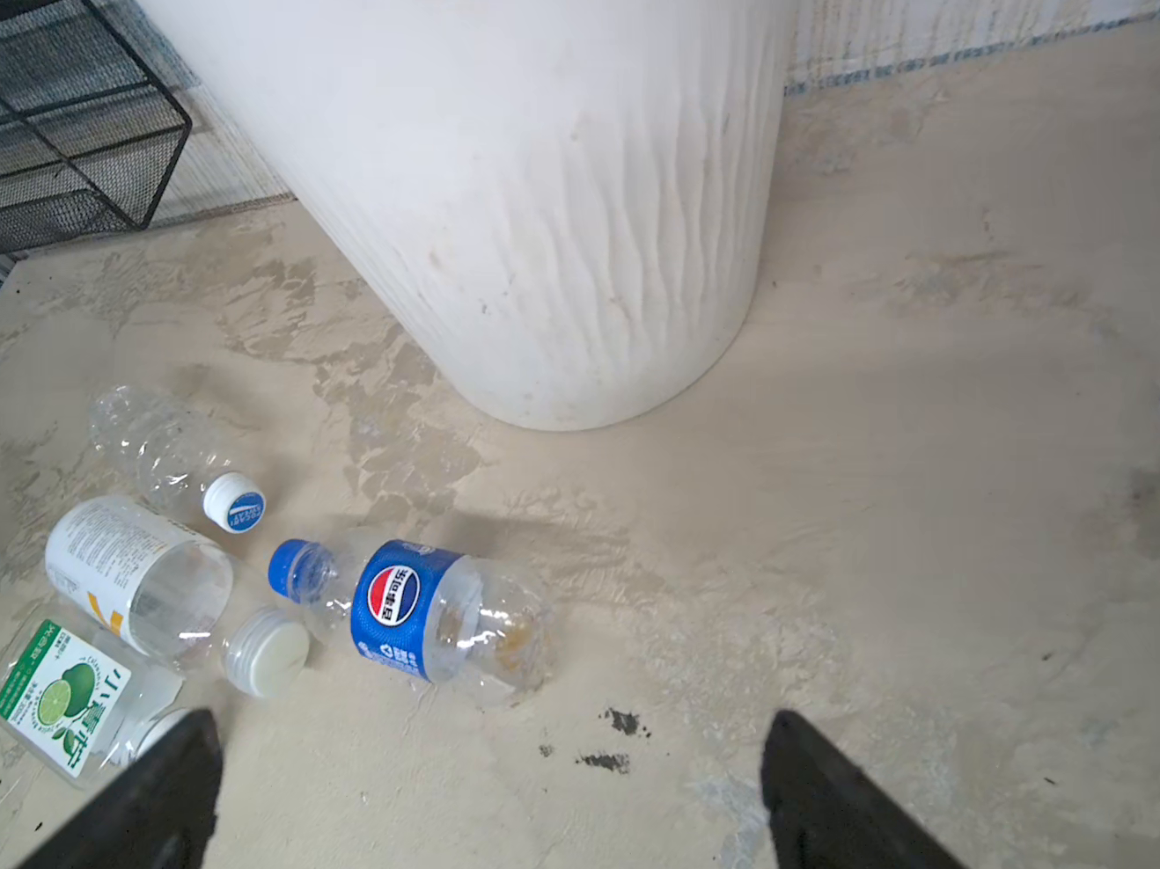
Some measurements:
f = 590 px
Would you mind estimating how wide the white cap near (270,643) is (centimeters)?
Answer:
~4cm
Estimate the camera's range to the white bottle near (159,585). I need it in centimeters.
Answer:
~33cm
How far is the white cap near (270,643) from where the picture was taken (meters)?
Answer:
~0.30m
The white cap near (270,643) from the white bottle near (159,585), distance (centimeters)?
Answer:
~8cm
